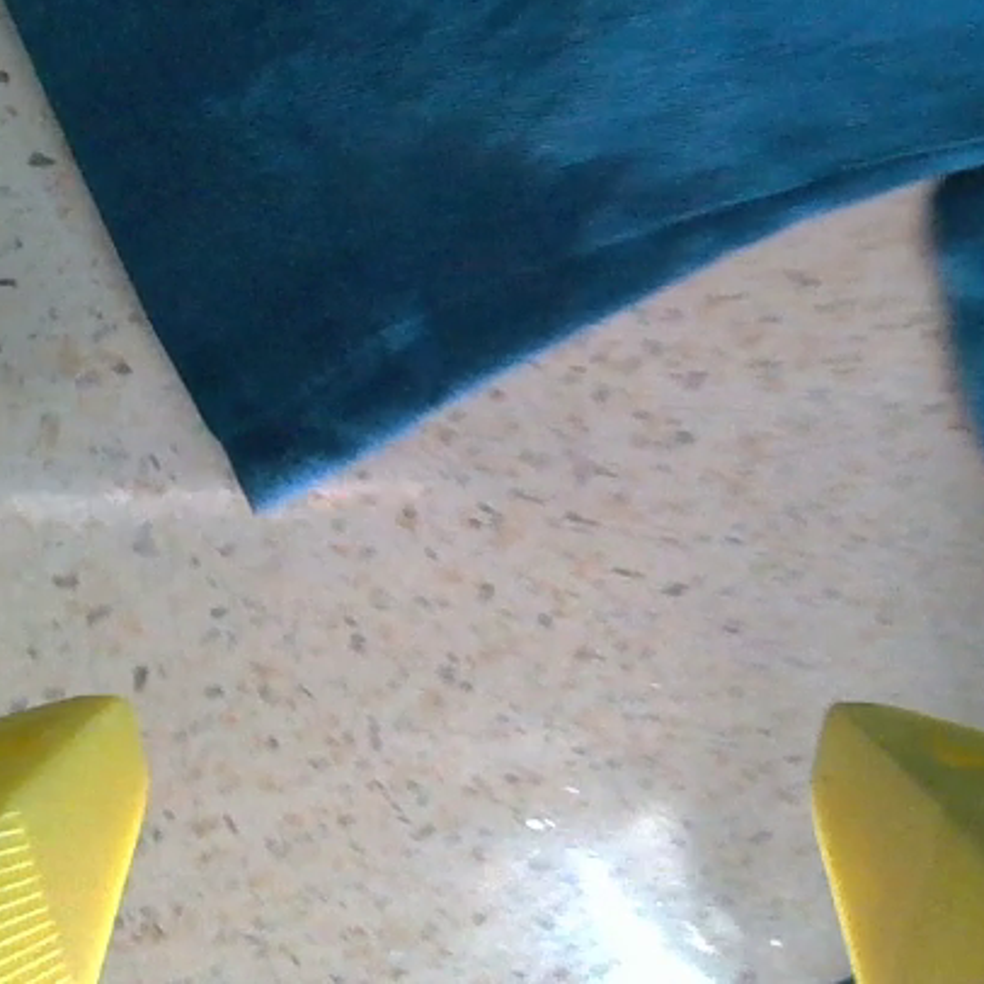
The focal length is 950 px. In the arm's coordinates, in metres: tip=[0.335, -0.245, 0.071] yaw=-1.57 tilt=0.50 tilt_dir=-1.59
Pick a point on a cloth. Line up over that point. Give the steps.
Cloth: at (410, 93)
Spot straight below the gripper: (300, 491)
Error right in the picture ~ 0.019 m
Error up in the picture ~ 0.054 m
Picture right, in the arm's axes = (cos(yaw), sin(yaw)) = (cos(-1.57), sin(-1.57)) = (0.001, -1.000)
Picture up, in the arm's axes = (-sin(yaw), cos(yaw)) = (1.000, 0.001)
Move = error right * picture right + error up * picture up = 0.019 * (0.001, -1.000) + 0.054 * (1.000, 0.001) = (0.054, -0.019) m
Target = tip + move = (0.335, -0.245) + (0.054, -0.019) = (0.389, -0.264) m
Length of the move = sqrt(0.054**2 + (-0.019)**2) = 0.057 m
Lined up before moving (within 0.02 m)? 0.057 >= 0.02, so no
